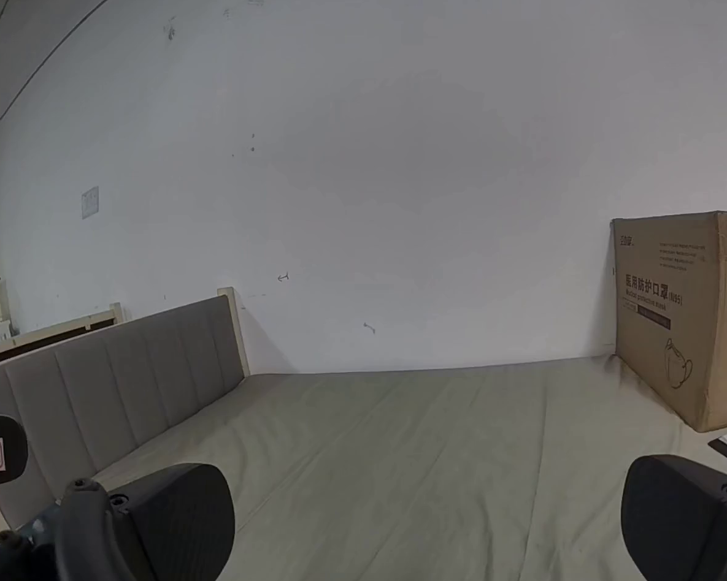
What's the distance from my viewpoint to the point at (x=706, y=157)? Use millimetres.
810
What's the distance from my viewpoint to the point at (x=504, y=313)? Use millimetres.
1163
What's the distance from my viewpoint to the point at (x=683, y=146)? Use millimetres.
843
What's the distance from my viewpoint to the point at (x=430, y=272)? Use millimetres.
1220
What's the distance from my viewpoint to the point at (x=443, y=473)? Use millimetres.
625
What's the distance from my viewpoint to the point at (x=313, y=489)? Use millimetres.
637
